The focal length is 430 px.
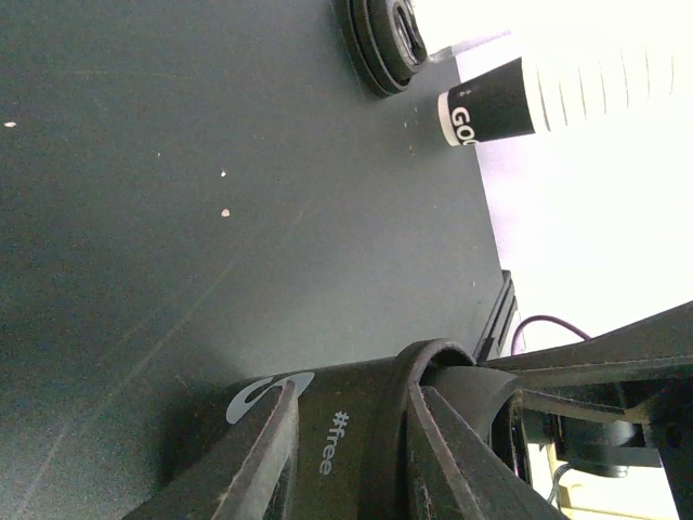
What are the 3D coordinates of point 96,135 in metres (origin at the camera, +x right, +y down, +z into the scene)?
(-0.078, -0.039, 0.131)

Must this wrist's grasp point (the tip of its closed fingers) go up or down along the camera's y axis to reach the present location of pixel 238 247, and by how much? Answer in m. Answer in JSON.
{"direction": "up", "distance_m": 0.039}

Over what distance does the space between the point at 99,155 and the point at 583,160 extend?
0.630 m

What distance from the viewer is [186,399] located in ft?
0.484

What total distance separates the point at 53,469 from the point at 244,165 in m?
0.126

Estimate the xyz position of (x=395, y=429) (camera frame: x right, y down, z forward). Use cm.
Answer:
(1.0, 3.5, 8.8)

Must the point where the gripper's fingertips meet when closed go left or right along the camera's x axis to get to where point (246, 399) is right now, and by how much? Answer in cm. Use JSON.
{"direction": "left", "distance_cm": 3.5}

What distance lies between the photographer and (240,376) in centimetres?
16.9

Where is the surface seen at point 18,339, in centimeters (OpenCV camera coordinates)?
(-8.5, 2.0, 10.8)

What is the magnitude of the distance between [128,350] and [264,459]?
0.274 ft

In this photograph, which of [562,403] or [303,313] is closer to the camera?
[562,403]

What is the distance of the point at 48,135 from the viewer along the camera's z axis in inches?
4.69

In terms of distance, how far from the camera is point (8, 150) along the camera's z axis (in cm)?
11.0

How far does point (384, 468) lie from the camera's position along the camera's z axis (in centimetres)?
8.4

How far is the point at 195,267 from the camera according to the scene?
157mm

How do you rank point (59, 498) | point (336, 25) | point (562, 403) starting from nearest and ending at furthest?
1. point (59, 498)
2. point (562, 403)
3. point (336, 25)

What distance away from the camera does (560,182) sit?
0.619 m

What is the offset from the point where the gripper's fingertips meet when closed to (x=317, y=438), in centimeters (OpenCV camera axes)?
(-0.8, 0.9, 0.6)

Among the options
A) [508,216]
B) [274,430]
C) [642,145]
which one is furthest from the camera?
[508,216]

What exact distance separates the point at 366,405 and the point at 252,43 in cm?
17.4

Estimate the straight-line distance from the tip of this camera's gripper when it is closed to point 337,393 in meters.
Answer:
0.015

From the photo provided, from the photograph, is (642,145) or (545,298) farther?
(545,298)

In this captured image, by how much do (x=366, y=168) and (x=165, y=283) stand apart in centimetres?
16.9

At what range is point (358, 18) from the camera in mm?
289

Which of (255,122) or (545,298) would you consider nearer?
(255,122)

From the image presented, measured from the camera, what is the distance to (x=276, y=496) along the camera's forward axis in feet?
0.250

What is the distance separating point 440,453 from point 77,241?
11.5cm
